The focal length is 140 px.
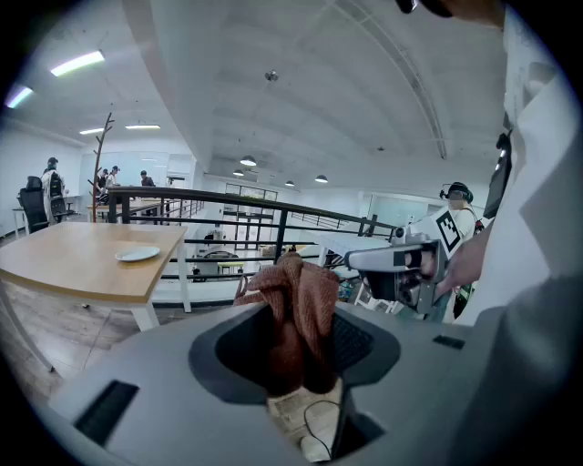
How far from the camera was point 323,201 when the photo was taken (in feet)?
20.946

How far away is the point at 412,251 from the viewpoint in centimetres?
14.7

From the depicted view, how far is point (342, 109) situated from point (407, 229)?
3812 millimetres

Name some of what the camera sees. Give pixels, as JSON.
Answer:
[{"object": "crumpled reddish-brown cloth", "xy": [296, 295]}]

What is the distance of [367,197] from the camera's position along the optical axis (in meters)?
5.368

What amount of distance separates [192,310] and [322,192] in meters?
6.460

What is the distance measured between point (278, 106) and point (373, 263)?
3.917m

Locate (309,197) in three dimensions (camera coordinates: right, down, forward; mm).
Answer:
(889, -1826, 6945)

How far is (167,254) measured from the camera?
0.433 m

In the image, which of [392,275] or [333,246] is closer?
[392,275]

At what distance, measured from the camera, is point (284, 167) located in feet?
20.743

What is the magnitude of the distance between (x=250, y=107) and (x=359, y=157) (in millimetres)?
4156

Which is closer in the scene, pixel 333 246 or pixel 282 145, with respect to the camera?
pixel 333 246

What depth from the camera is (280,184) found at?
684.6 cm

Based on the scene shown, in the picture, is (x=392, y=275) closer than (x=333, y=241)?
Yes

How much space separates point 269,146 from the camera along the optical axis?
14.870ft

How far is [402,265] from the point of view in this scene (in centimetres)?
14.7

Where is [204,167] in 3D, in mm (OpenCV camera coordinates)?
(-3472, -2602, 4640)
